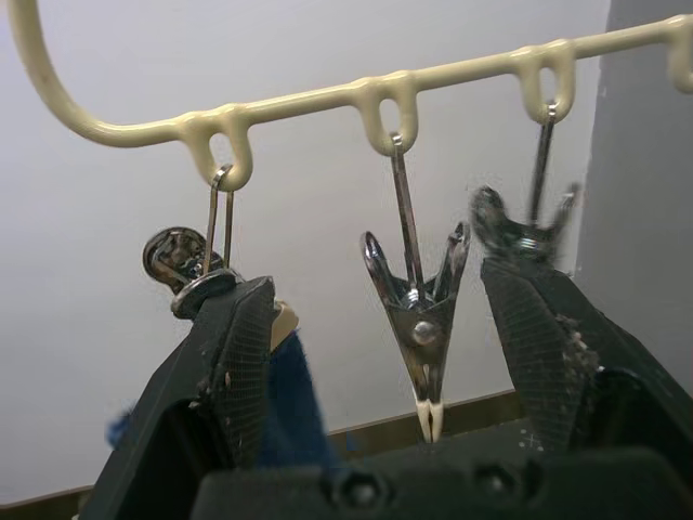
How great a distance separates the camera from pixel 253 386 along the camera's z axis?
81mm

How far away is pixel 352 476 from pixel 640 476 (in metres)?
0.034

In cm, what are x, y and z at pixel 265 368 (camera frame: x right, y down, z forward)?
(-1.8, 2.3, 9.2)

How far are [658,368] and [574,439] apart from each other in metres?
0.017

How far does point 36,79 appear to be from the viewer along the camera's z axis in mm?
109

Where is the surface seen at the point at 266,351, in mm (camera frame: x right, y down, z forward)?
(-18, 20, 95)

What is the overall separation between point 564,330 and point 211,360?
58 millimetres

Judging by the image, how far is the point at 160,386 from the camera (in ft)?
0.215

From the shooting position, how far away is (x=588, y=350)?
6.6 cm

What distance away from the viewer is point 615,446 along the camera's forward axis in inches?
2.59

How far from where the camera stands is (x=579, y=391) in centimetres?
6.7

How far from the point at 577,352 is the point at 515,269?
28 mm

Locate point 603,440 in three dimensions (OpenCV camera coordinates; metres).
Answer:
(0.040, 0.028, 0.067)

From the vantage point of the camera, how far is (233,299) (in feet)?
0.283

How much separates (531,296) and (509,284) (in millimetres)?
11

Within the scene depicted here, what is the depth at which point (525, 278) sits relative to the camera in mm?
84

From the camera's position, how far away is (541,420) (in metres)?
0.077
